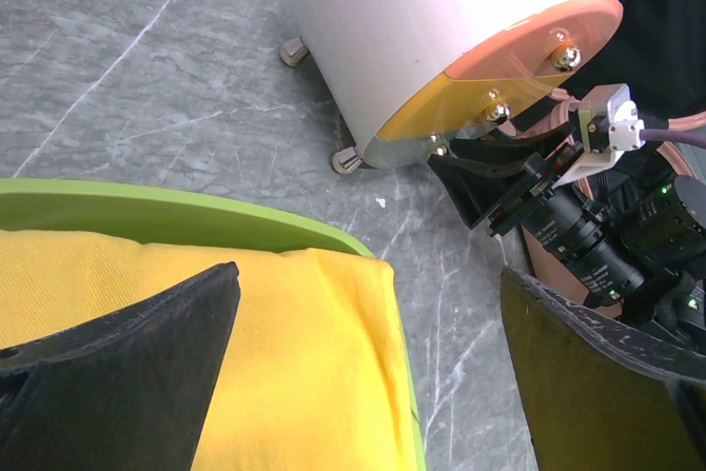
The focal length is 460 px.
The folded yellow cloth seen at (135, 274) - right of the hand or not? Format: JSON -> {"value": false}
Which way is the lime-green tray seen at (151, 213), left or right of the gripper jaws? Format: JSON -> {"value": "left"}
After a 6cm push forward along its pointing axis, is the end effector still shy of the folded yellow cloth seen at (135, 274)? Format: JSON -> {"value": false}
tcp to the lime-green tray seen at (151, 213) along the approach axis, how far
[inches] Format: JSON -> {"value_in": 3}
